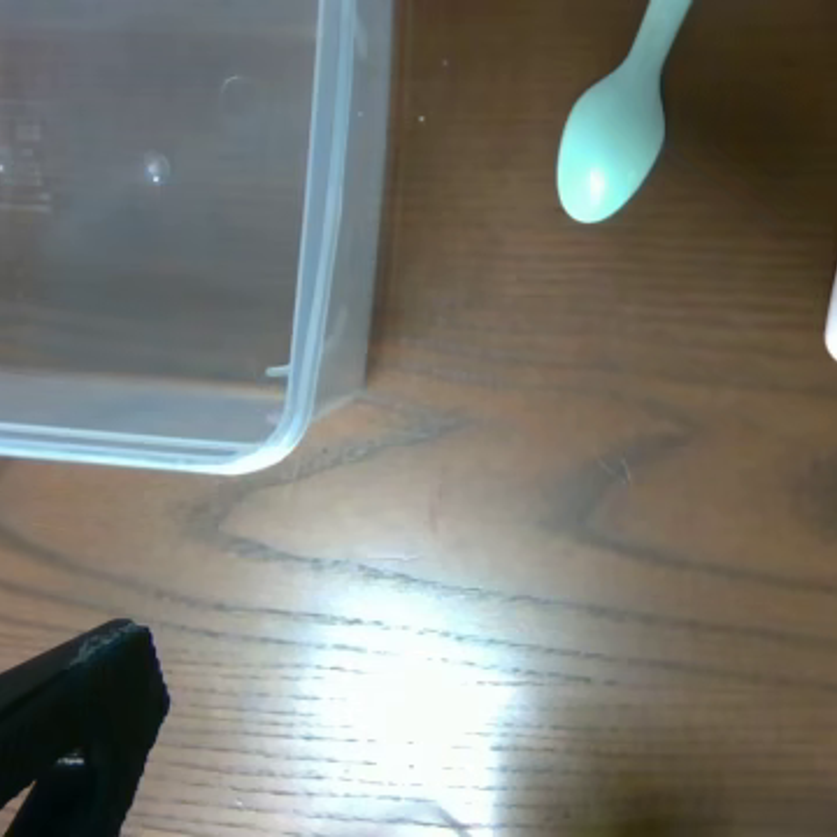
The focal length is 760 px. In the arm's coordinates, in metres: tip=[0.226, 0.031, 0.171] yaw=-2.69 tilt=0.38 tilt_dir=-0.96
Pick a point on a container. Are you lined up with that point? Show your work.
Container: pixel (80, 170)
Where the gripper would land: (543, 483)
Gap right in the picture ≈ -0.174 m
Gap up in the picture ≈ 0.116 m
Picture right, in the arm's axes = (cos(yaw), sin(yaw)) = (cos(-2.69), sin(-2.69)) = (-0.900, -0.436)
Picture up, in the arm's axes = (-sin(yaw), cos(yaw)) = (0.436, -0.900)
Move = gap right · picture right + gap up · picture up = -0.174 · (-0.900, -0.436) + 0.116 · (0.436, -0.900) = (0.207, -0.029) m
Goal = tip + move = (0.226, 0.031) + (0.207, -0.029) = (0.433, 0.002) m
Length of the move = √(0.207² + (-0.029)²) = 0.209 m
Lined up (within 0.02 m)? 0.209 ≥ 0.02, so no
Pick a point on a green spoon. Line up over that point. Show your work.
Green spoon: pixel (617, 119)
Where the gripper would land: (543, 483)
Gap right in the picture ≈ 0.024 m
Gap up in the picture ≈ 0.126 m
Picture right, in the arm's axes = (cos(yaw), sin(yaw)) = (cos(-2.69), sin(-2.69)) = (-0.900, -0.436)
Picture up, in the arm's axes = (-sin(yaw), cos(yaw)) = (0.436, -0.900)
Move = gap right · picture right + gap up · picture up = 0.024 · (-0.900, -0.436) + 0.126 · (0.436, -0.900) = (0.033, -0.124) m
Goal = tip + move = (0.226, 0.031) + (0.033, -0.124) = (0.259, -0.093) m
Length of the move = √(0.033² + (-0.124)²) = 0.128 m
Already lined up (within 0.02 m)? 0.128 ≥ 0.02, so no
